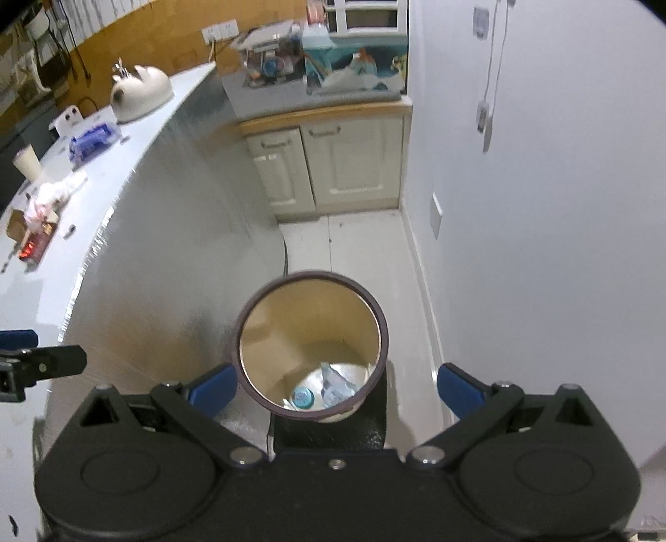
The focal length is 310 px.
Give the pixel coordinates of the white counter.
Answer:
[63,275]

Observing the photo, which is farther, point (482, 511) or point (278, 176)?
point (278, 176)

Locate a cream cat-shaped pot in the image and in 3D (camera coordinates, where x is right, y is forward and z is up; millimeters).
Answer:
[142,94], at (-433, 473, 424)

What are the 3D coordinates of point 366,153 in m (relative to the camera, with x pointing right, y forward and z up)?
(0.097, 1.036, 0.483)

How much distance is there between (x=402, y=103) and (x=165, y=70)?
3.946 feet

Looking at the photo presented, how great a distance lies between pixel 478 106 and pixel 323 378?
0.616 m

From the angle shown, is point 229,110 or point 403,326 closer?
point 229,110

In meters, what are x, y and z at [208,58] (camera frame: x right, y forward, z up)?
(-0.622, 1.067, 1.091)

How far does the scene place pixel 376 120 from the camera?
0.916m

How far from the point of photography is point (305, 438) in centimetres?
64.4

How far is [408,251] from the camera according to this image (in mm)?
1178

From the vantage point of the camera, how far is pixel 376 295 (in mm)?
1093

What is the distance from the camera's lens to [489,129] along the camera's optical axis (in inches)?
16.45

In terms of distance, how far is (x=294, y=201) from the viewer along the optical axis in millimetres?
1208

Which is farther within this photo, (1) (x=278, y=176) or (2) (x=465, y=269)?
(1) (x=278, y=176)

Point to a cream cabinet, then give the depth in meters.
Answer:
(333,167), 1.081 meters

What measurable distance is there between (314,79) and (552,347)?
0.963 m

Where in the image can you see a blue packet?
(92, 140)

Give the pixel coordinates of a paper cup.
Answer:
(27, 165)

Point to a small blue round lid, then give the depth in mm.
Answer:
(303, 396), 657 mm

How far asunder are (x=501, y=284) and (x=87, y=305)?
0.608 metres

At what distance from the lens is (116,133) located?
470 mm

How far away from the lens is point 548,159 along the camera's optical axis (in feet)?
0.941
